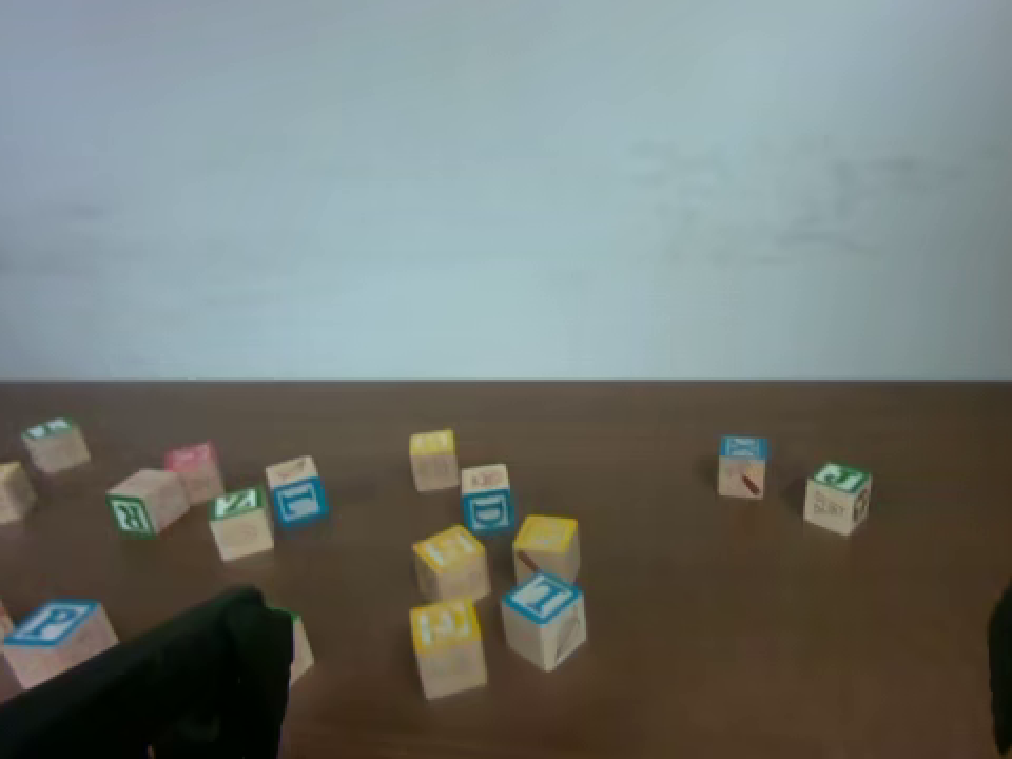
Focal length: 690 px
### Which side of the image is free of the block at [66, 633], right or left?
right

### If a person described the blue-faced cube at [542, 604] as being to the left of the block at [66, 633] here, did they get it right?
no

